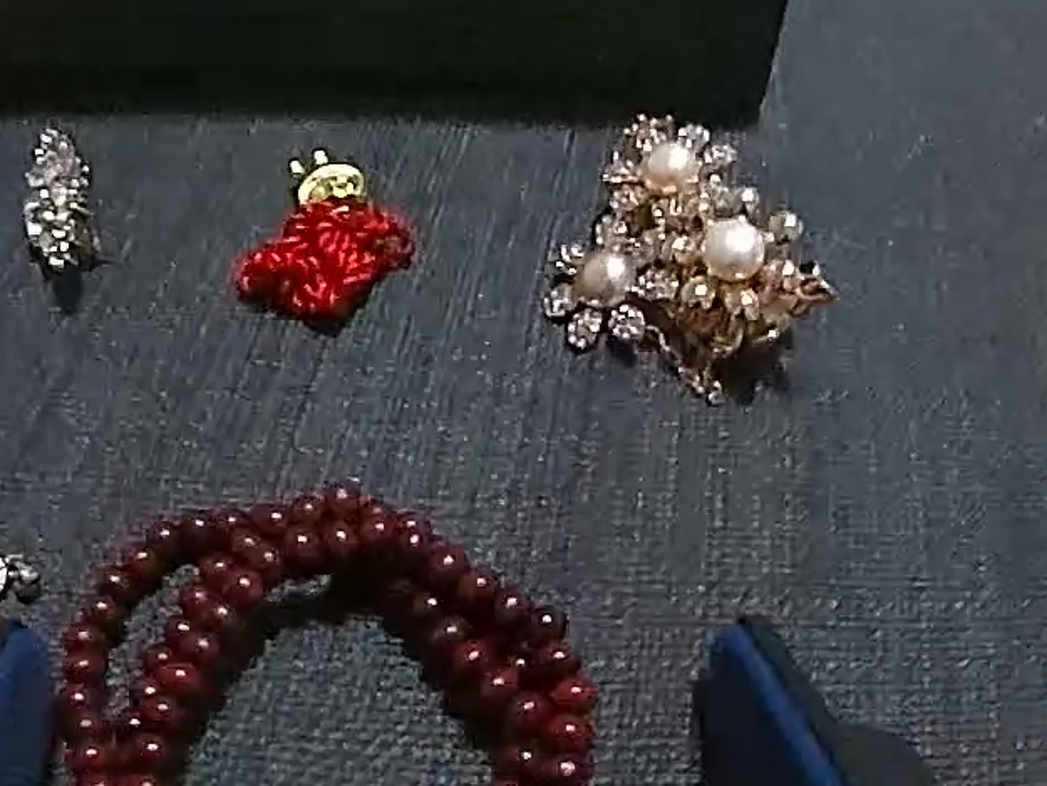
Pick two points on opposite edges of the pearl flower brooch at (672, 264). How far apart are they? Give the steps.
True span ≈ 3.7 cm
Edge pixels: (580, 349), (755, 190)
Span in the image = sqrt((755 - 580)^2 + (349 - 190)^2) = 236 px
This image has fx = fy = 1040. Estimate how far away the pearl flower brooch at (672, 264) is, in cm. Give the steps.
Depth = focal length * true span / span in the image = 1040 * 3.7 / 236 = 16.3 cm
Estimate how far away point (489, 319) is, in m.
0.162
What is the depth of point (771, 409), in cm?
14.9
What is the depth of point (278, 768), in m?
0.117
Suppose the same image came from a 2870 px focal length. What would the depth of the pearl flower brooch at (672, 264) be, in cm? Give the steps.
Depth = focal length * true span / span in the image = 2870 * 3.7 / 236 = 45.0 cm
